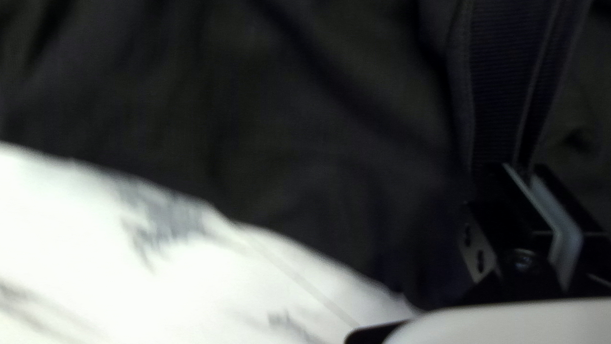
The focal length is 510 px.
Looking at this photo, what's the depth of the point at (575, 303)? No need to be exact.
Somewhere near 0.08 m.
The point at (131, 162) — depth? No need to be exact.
Depth: 0.22 m.
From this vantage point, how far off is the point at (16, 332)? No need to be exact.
It's about 0.31 m away.
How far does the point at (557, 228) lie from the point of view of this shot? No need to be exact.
Roughly 0.12 m from the viewpoint.
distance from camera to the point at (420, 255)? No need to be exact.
0.24 m, roughly.
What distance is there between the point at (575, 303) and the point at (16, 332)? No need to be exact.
Straight line: 0.32 m.
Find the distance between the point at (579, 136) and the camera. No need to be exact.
Roughly 0.21 m.
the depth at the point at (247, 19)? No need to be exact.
That's 0.21 m.
